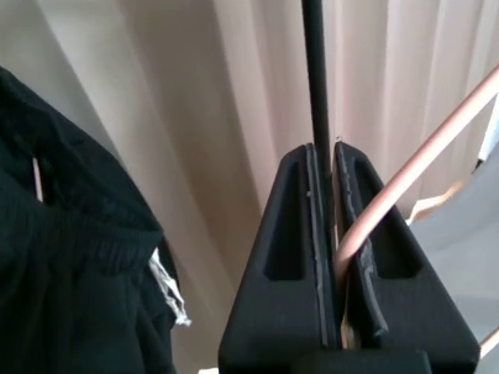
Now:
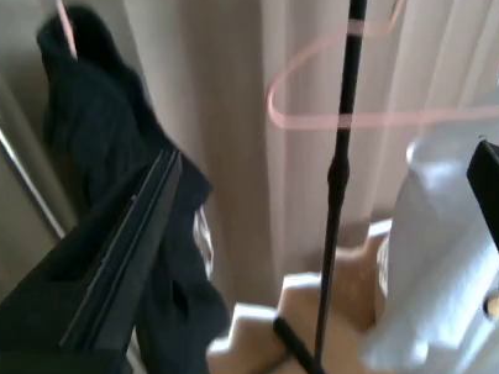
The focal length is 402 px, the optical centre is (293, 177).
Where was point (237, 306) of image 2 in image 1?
hidden
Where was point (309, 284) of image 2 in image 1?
hidden
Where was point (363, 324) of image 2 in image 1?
hidden
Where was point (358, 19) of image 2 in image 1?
[315, 17]
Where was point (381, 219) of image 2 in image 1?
hidden
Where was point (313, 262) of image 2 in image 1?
hidden
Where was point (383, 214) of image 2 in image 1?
hidden
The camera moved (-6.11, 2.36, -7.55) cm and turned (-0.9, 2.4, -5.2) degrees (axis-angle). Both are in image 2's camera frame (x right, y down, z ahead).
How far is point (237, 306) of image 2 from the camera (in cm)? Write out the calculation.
In image 1: hidden, so can't triangulate
Depth ~ 121.9 cm
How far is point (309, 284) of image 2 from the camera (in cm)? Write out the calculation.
In image 1: hidden, so can't triangulate
Depth ~ 134.6 cm
